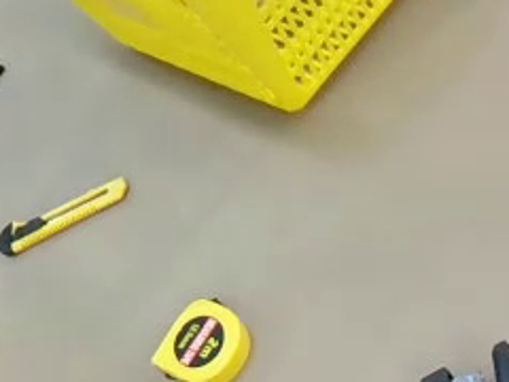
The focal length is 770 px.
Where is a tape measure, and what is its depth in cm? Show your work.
Position in the image: (202, 351)
Opposite edges: (184, 381), (230, 312)
Size in pixels = sqrt((230 - 184)^2 + (381 - 312)^2) = 83 px
Physical size: about 5.6 cm
Depth = focal length * physical size / size in pixels = 770 * 5.6 / 83 = 52.0 cm
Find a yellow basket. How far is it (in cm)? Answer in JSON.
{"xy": [270, 7], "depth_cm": 53.4}
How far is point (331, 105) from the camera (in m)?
0.613
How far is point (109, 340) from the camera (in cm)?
59.4
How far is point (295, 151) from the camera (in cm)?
60.6
